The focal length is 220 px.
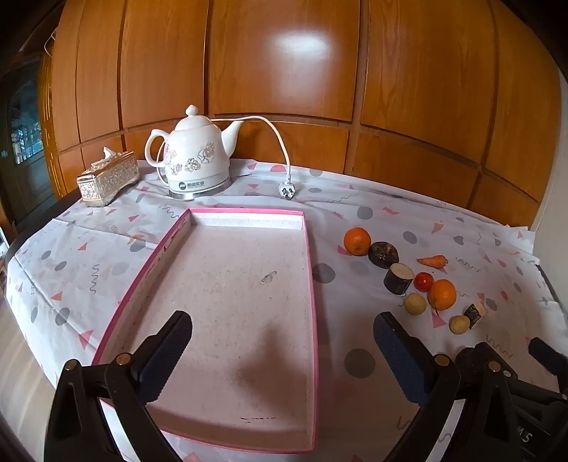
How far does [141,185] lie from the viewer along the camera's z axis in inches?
19.41

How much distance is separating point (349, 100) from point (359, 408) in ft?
1.77

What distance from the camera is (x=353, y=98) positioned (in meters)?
0.39

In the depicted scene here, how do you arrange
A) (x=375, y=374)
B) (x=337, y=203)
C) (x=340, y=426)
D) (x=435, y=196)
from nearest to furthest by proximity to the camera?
1. (x=340, y=426)
2. (x=375, y=374)
3. (x=337, y=203)
4. (x=435, y=196)

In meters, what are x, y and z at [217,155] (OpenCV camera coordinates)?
(-0.131, -0.187, 0.400)

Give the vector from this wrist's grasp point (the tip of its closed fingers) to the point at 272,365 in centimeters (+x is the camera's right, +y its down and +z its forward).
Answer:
(-0.8, 6.6, 3.7)

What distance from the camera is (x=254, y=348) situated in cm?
18.0

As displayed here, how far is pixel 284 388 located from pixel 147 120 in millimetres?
760

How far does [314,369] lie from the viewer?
0.457 ft

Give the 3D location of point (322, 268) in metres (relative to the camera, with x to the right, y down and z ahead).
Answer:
(0.051, 0.026, 0.269)

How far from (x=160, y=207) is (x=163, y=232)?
0.10 meters

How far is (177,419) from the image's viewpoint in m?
0.12

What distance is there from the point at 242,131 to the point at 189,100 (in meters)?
0.19

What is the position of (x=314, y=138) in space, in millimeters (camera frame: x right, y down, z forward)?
(78, -261, 470)

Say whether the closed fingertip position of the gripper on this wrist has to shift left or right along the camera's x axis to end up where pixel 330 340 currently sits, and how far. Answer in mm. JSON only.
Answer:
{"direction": "right", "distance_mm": 46}

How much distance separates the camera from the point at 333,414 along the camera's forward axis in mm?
134

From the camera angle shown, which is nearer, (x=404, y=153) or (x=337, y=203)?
(x=337, y=203)

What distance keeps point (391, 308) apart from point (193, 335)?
0.712 feet

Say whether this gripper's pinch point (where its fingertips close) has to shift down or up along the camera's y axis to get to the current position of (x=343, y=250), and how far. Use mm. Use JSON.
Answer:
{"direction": "up", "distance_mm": 32}

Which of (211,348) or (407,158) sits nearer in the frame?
(211,348)

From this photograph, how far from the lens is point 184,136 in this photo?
14.12 inches

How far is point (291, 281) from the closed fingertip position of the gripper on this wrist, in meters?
0.12

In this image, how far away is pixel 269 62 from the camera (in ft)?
1.21

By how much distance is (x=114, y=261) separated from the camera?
261mm

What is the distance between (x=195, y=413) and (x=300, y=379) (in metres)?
0.09

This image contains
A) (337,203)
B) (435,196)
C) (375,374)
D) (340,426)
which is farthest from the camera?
(435,196)

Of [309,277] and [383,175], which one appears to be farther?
[383,175]
